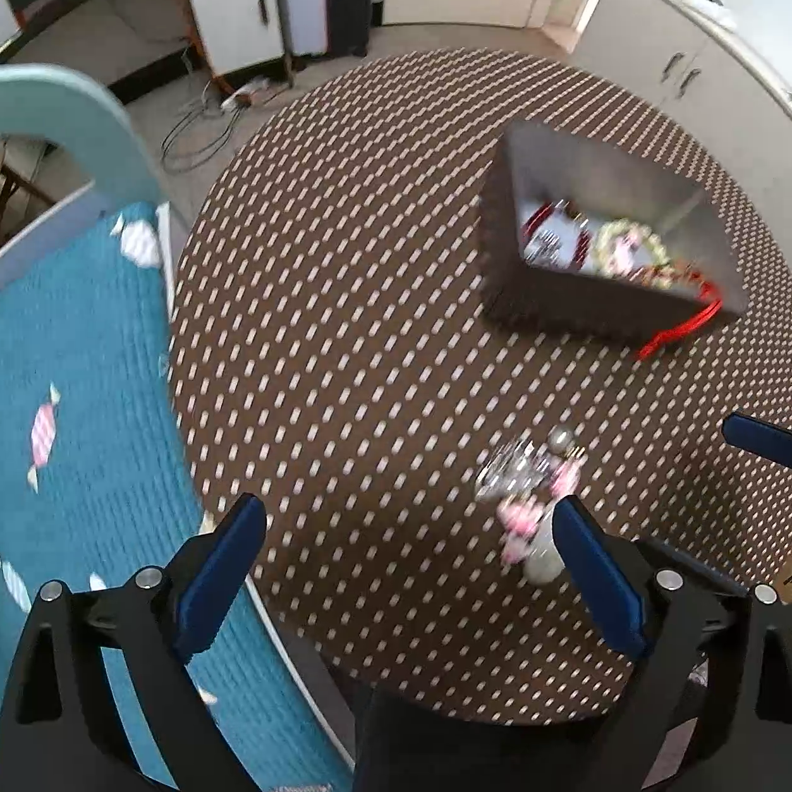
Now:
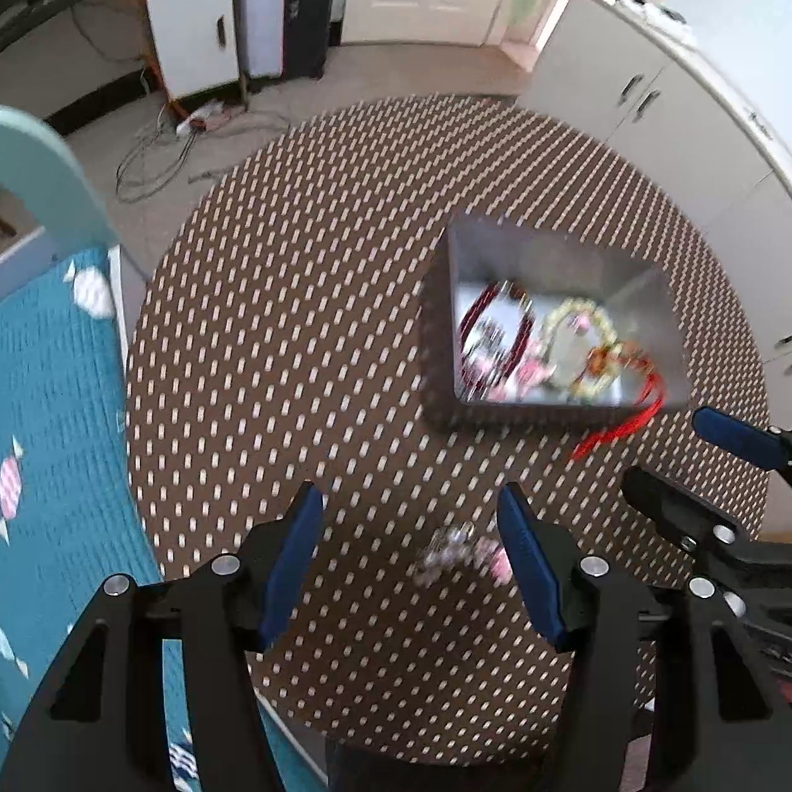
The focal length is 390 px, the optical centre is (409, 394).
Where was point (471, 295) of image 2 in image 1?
[528, 209]
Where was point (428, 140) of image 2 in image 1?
[478, 83]
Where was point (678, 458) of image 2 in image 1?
[733, 393]
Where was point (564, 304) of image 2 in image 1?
[618, 222]
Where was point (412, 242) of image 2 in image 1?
[468, 162]
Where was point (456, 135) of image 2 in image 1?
[505, 81]
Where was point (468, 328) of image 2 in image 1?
[528, 236]
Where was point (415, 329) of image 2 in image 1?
[474, 235]
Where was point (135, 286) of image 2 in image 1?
[181, 238]
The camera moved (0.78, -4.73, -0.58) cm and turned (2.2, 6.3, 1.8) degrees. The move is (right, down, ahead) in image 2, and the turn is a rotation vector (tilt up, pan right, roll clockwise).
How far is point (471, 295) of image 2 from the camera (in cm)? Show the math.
In image 1: (528, 209)
Lens distortion: too large to triangulate
Estimated depth ≈ 22.9 cm
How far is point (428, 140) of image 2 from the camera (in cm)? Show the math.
In image 1: (478, 83)
Lens distortion: too large to triangulate
Estimated depth ≈ 26.6 cm
